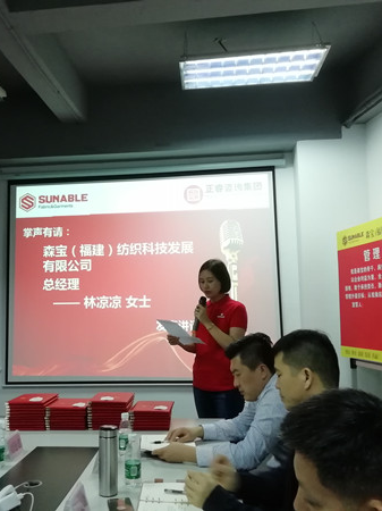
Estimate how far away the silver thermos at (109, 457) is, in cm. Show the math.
Edge pixels: (108, 425), (108, 497)
Physical span across the view ≈ 24.5 cm
Span in the image = 497 - 425 = 72 px
Focal length ≈ 510 px
Depth = focal length * physical span / span in the image = 510 * 24.5 / 72 = 173.5 cm
